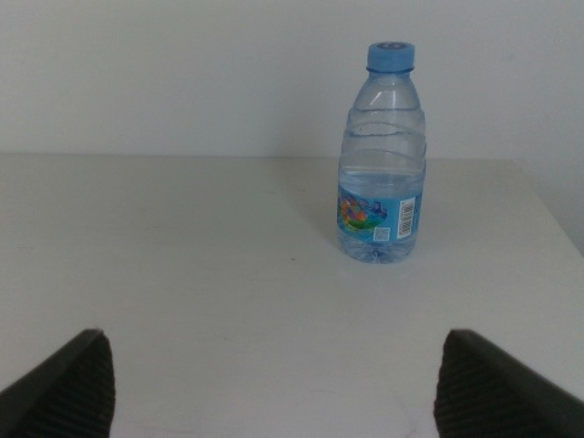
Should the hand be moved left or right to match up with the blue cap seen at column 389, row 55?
Right, as far as I can tell.

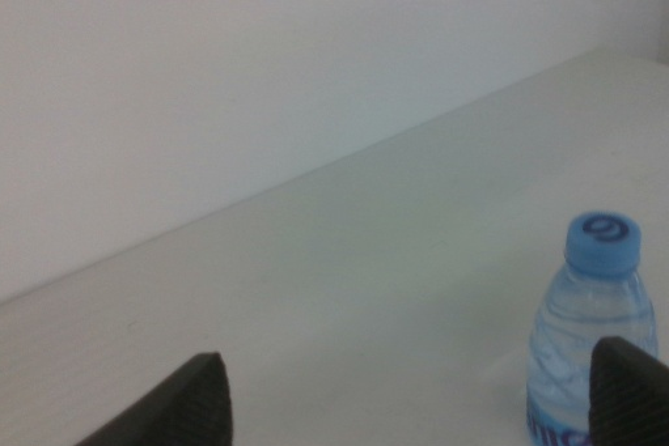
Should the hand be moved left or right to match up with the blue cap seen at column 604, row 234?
Right, as far as I can tell.

